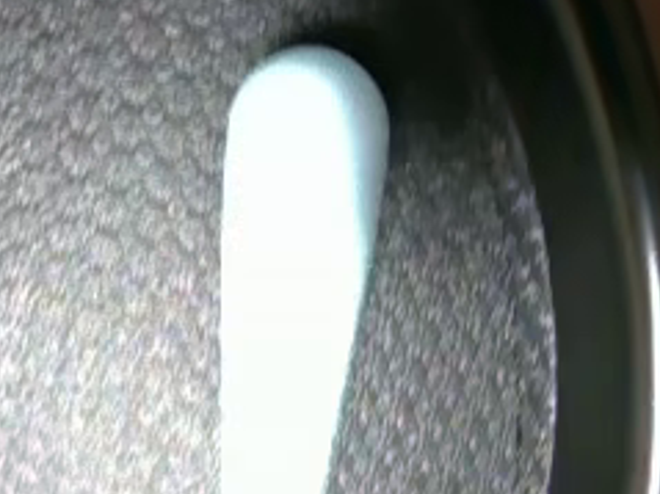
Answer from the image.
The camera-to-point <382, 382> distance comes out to fifteen centimetres.
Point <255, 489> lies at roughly fifteen centimetres from the camera.
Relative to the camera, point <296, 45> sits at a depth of thirteen centimetres.
